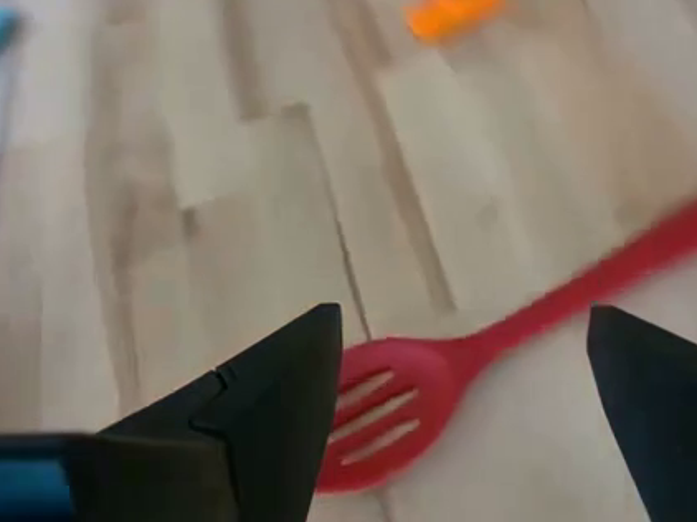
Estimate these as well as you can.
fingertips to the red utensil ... Left 0.3 in; down 3.2 in; forward 4.0 in
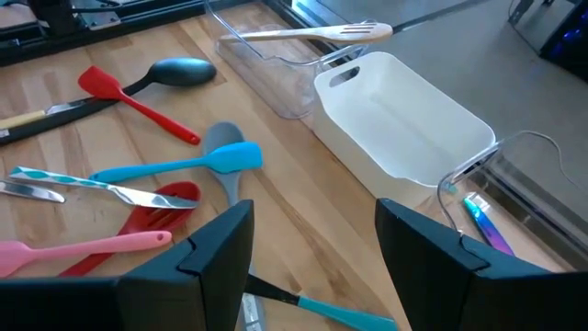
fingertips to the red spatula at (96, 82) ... Left 11.3 in; up 0.6 in; forward 13.2 in
